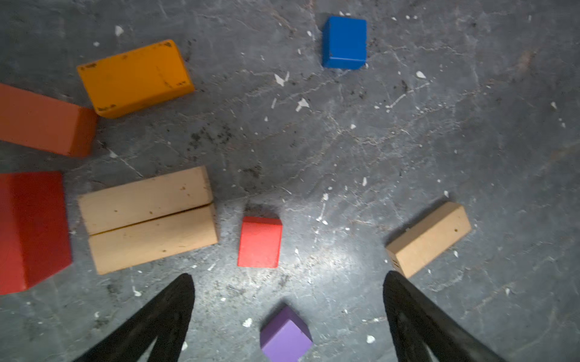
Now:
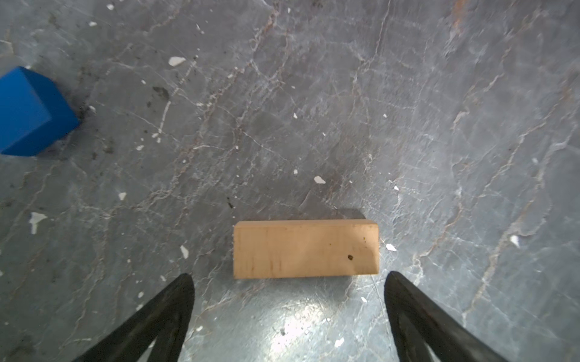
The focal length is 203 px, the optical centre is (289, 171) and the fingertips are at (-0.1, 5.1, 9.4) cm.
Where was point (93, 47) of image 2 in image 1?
[386, 32]
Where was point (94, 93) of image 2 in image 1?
[372, 58]
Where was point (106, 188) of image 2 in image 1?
[347, 115]
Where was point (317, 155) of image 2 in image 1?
[453, 180]
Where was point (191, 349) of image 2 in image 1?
[336, 237]
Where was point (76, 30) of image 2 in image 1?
[384, 15]
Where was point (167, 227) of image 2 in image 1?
[364, 161]
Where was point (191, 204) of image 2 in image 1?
[382, 158]
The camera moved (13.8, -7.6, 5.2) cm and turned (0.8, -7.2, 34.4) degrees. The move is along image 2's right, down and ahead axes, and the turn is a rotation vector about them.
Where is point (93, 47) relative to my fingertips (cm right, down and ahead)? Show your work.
Match in image 1: (386, 32)
Lens distortion: small
Corrected for the turn = (386, 32) rotated by (-0.8, 7.2, -34.4) degrees = (316, -8)
Disparity in x = 316 - 93 = 223 px
Pixels from centre = 316 - 289 = 27 px
Depth = (focal length * move right - pixels from centre * move ahead) / disparity = (203 * 13.8 - 27 * 5.2) / 223 = (2801.4 - 140.4) / 223 = 2661 / 223 = 11.9 cm
Right of the camera ≈ -11.5 cm
Down from the camera ≈ -6.8 cm
Offset = (right, down, depth) - fingertips = (-11.5, -6.8, 11.9) - (-0.1, 5.1, 9.4) = (-11.4, -11.9, 2.5) cm
If I closed now, would that point be between the fingertips? no
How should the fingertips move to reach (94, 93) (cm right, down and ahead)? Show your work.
Match in image 1: (372, 58)
Lens distortion: small
Corrected for the turn = (372, 58) rotated by (-0.8, 7.2, -34.4) degrees = (319, 22)
Disparity in x = 319 - 94 = 225 px
Pixels from centre = 319 - 289 = 30 px
Depth = (focal length * move right - pixels from centre * move ahead) / disparity = (203 * 13.8 - 30 * 5.2) / 225 = (2801.4 - 156) / 225 = 2645.4 / 225 = 11.8 cm
Right of the camera ≈ -11.4 cm
Down from the camera ≈ -4.2 cm
Offset = (right, down, depth) - fingertips = (-11.4, -4.2, 11.8) - (-0.1, 5.1, 9.4) = (-11.3, -9.3, 2.4) cm
If I closed now, would that point be between the fingertips? no
